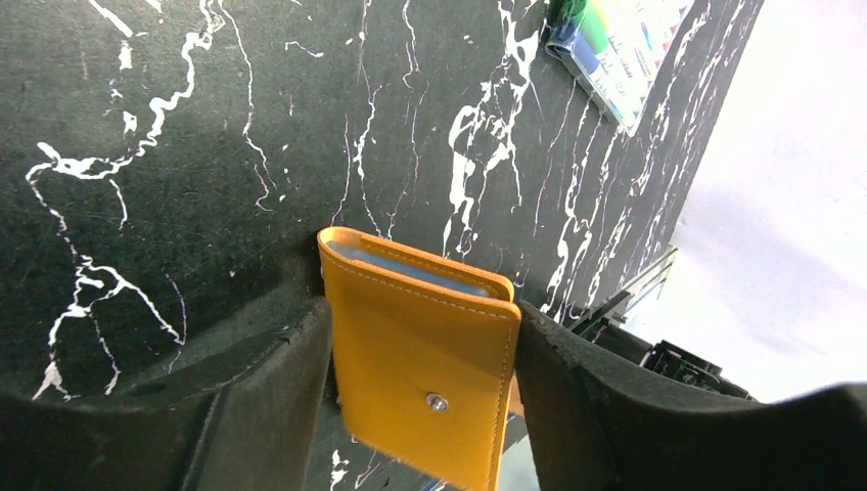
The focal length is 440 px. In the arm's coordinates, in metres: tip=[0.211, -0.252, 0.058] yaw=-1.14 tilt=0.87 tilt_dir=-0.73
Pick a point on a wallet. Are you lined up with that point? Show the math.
Wallet: at (425, 314)
Spot straight below the gripper: (418, 302)
Gap right in the image ~ -0.005 m
Gap up in the image ~ 0.002 m
Image right, in the arm's axes = (cos(yaw), sin(yaw)) = (cos(-1.14), sin(-1.14)) = (0.418, -0.909)
Image up, in the arm's axes = (-sin(yaw), cos(yaw)) = (0.909, 0.418)
Move = gap right * image right + gap up * image up = -0.005 * (0.418, -0.909) + 0.002 * (0.909, 0.418) = (0.000, 0.005) m
Target = tip + move = (0.211, -0.252) + (0.000, 0.005) = (0.211, -0.247) m
Length of the move = sqrt(0.000**2 + 0.005**2) = 0.005 m
Lined up (within 0.02 m)? 0.005 < 0.02, so yes
